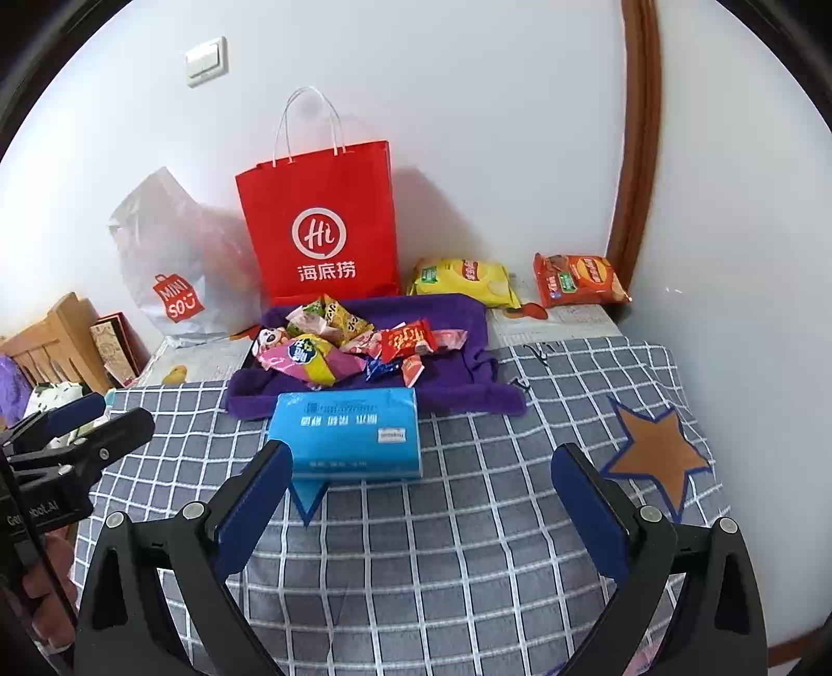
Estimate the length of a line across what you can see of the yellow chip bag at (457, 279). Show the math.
True size: about 16.6 cm
Edges: (414, 273), (510, 287)
Size in the image = sqrt((510 - 414)^2 + (287 - 273)^2) = 97 px
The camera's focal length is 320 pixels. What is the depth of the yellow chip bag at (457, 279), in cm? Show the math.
Distance from the camera = focal length * true size / size in the image = 320 * 16.6 / 97 = 54.8 cm
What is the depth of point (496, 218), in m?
0.554
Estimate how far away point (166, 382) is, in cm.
41.6
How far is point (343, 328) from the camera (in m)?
0.454
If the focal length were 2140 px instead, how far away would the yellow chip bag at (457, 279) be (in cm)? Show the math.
Distance from the camera = focal length * true size / size in the image = 2140 * 16.6 / 97 = 366.2 cm
